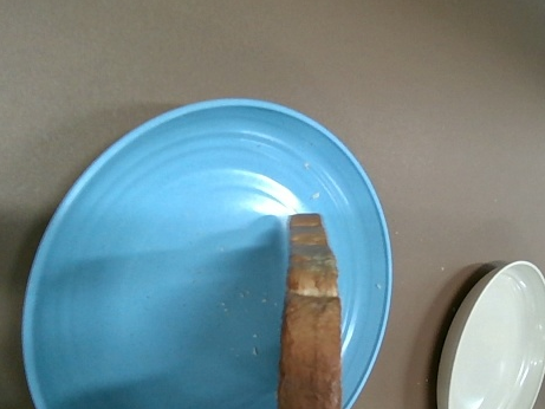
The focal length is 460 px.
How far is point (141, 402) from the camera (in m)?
0.217
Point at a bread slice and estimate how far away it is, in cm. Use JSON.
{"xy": [310, 355], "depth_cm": 12.8}
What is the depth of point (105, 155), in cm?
17.5
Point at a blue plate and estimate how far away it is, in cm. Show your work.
Pixel: (150, 331)
Edges: (28, 384), (376, 197)
Size in the image = sqrt((376 - 28)^2 + (384 - 197)^2) = 395 px
True size ≈ 19.9 cm
Distance = focal length * true size / size in the image = 460 * 19.9 / 395 = 23.2 cm
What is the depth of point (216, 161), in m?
0.226
